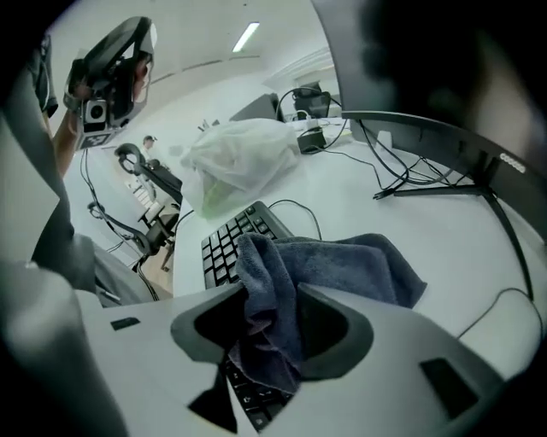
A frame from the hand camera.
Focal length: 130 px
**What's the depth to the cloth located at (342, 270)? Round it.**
11 cm

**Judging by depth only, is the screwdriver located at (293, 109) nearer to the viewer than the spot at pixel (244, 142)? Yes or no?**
not in this picture

